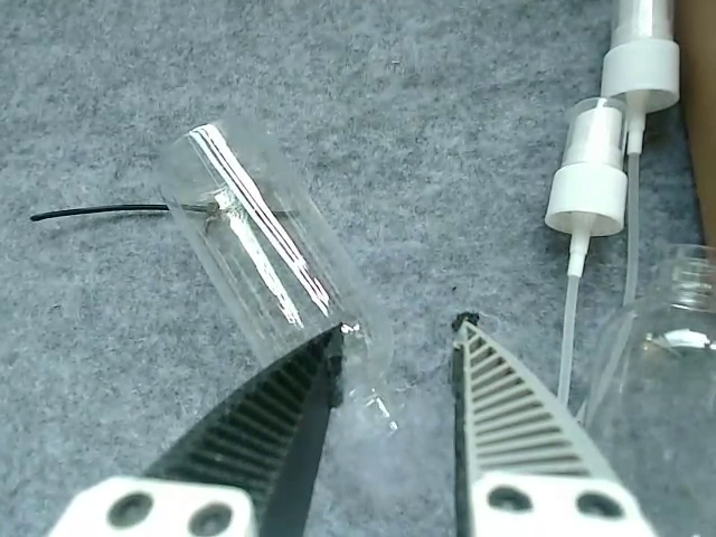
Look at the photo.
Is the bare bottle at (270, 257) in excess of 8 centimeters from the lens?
yep
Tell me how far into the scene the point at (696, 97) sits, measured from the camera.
Looks like 16.0 centimeters.
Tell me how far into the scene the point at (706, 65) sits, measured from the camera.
I'd say 15.1 centimeters.
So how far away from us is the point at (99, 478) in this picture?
I'd say 18.5 centimeters.
